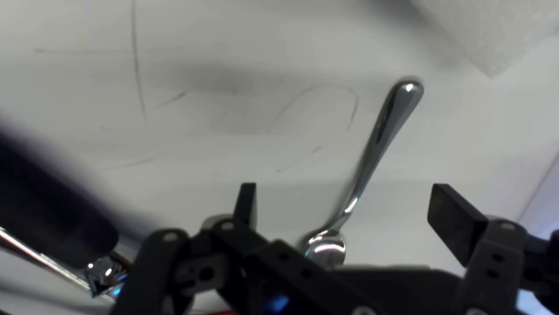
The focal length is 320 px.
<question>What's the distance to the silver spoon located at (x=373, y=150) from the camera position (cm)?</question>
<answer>Approximately 19.7 cm.</answer>
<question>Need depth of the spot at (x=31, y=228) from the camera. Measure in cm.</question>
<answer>About 16.5 cm from the camera.</answer>
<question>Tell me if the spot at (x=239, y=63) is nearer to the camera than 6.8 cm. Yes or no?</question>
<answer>no</answer>
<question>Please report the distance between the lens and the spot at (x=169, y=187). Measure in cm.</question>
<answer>Roughly 19.5 cm from the viewpoint.</answer>
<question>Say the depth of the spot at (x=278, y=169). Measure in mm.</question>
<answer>Looks like 198 mm.</answer>
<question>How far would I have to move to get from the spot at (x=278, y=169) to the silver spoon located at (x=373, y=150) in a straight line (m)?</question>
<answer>It comes to 0.059 m.</answer>
